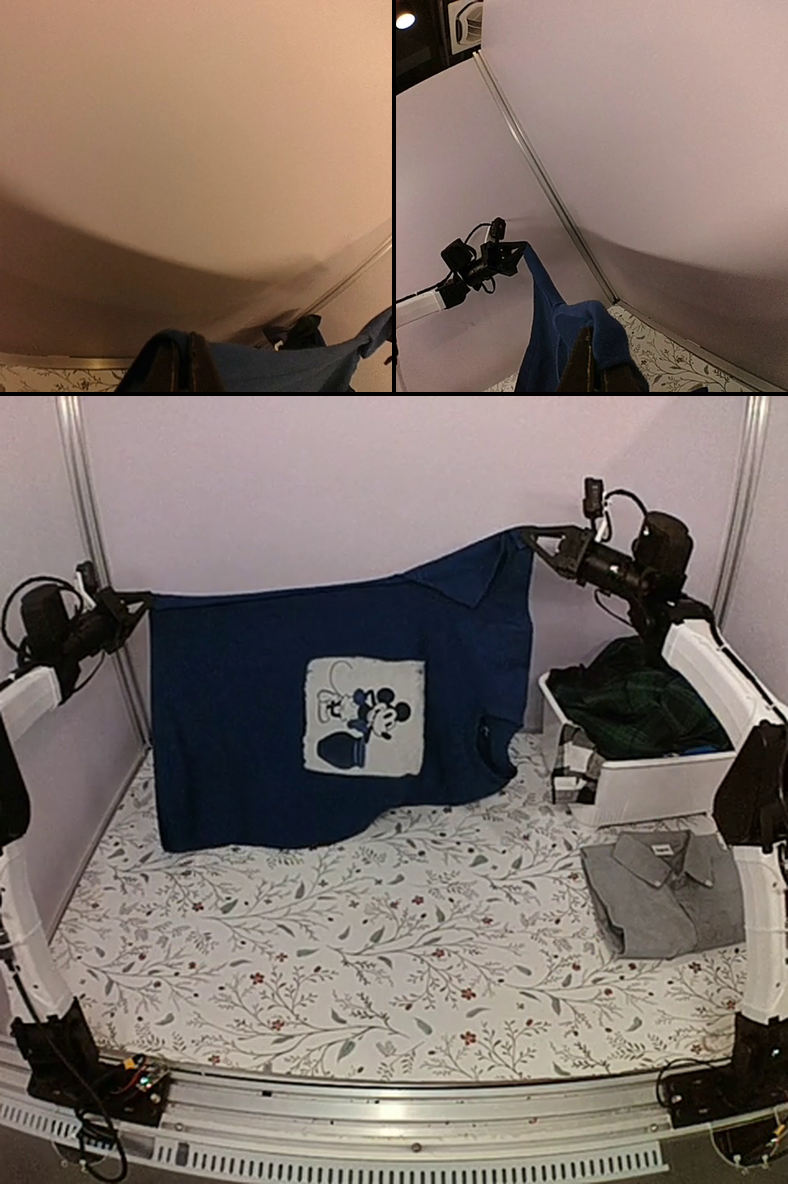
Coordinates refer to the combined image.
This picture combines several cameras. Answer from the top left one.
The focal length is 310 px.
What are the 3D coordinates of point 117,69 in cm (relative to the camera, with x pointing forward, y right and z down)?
(19.3, -5.3, -8.7)

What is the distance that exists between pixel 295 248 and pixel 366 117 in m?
0.267

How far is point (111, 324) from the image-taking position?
425 mm

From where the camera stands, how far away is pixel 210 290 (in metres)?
0.492

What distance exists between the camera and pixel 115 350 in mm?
498

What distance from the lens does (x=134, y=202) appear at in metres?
0.283

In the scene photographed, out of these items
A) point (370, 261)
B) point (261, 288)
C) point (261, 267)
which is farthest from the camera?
point (370, 261)

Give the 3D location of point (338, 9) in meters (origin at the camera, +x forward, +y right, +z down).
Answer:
(0.234, 0.138, -0.176)

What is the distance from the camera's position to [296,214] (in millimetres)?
451

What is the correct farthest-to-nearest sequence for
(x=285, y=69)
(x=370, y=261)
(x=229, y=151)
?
(x=370, y=261) → (x=229, y=151) → (x=285, y=69)

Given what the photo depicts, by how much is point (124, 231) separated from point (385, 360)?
3.193ft

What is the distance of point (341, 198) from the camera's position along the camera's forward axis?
0.496m

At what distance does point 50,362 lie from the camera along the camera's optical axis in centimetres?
40.3

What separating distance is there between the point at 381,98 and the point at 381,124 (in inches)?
2.21

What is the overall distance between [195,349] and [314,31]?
0.905 ft

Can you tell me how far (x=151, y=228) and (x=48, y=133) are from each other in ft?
0.506

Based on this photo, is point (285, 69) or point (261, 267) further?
point (261, 267)

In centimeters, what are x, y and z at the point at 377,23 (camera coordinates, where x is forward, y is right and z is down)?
(26.5, 20.6, -19.1)

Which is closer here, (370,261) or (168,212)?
(168,212)

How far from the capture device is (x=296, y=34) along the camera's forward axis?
23.7cm

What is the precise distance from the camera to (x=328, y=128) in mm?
345

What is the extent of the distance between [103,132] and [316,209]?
0.373 metres

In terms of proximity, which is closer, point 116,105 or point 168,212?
point 116,105
